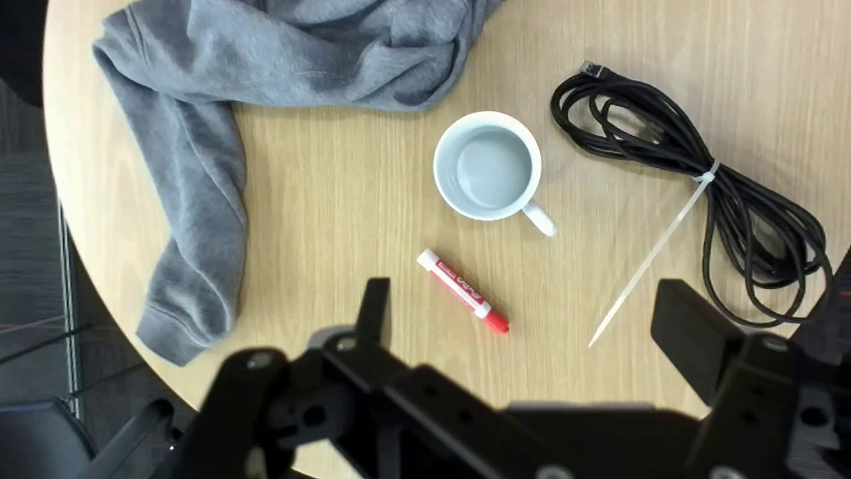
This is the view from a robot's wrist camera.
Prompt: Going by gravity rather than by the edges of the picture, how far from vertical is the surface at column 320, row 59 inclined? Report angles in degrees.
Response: approx. 62 deg

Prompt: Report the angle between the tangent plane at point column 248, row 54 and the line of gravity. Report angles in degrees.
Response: approx. 70 deg

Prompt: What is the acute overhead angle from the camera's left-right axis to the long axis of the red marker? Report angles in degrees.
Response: approx. 41 deg

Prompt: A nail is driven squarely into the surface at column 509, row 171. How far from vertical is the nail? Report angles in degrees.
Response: approx. 5 deg

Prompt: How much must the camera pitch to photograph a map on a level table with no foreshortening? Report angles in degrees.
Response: approx. 13 deg

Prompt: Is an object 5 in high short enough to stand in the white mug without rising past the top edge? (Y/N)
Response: N

